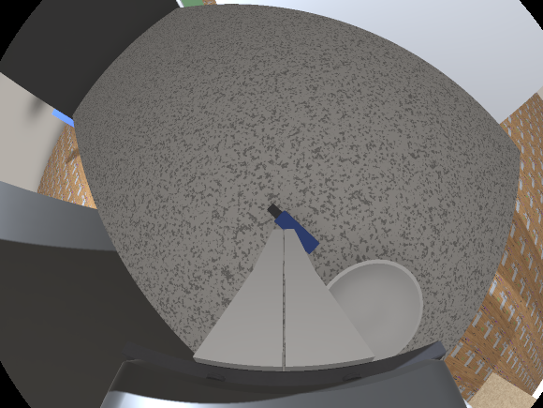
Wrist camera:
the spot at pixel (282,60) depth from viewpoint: 22 cm.
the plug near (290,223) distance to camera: 16 cm.
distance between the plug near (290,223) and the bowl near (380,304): 11 cm.
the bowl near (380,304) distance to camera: 14 cm.
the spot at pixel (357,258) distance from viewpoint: 16 cm.
